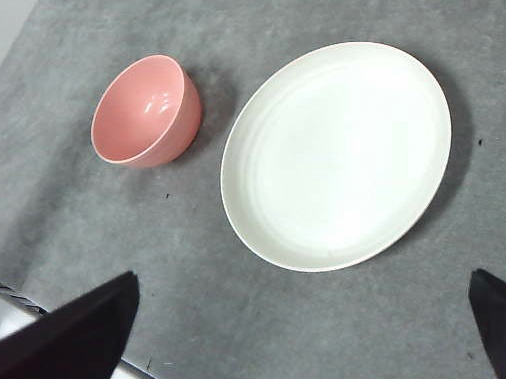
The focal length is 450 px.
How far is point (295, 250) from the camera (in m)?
0.356
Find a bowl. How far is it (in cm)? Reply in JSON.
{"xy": [146, 122], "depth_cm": 50.0}
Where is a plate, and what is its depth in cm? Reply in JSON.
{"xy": [337, 152], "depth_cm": 37.8}
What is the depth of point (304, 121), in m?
0.404
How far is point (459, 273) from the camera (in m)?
0.306
